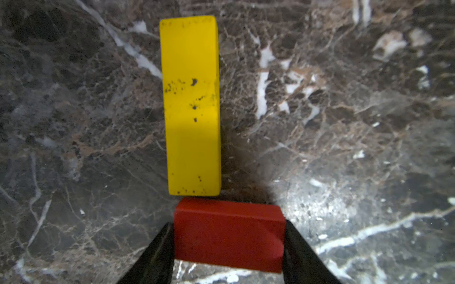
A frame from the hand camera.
Prompt: How wide must the gripper open to fit around the yellow bar at pixel 188,36 (centimeters)?
Response: About 3.0 cm across.

Prompt: How far is the yellow bar at pixel 188,36 from the red block at pixel 226,233 (centimeters)?
Response: Straight line: 9.9 cm.

Prompt: what is distance of the red block at pixel 226,233 to the camera
Answer in centimeters.
Response: 8.5 cm from the camera.

